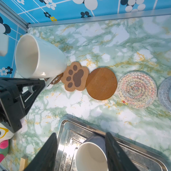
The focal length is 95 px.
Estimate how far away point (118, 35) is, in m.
0.35
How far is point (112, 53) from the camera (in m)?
0.35
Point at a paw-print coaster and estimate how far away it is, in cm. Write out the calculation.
Pixel: (75, 76)
Opposite edges: (71, 91), (78, 62)
Size in the image = √((78 − 71)² + (91 − 62)²) = 30 px
Real size ≈ 11.6 cm
Distance from the camera = focal length × real size / size in the image = 95 × 11.6 / 30 = 36.7 cm
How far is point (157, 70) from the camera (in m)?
0.29
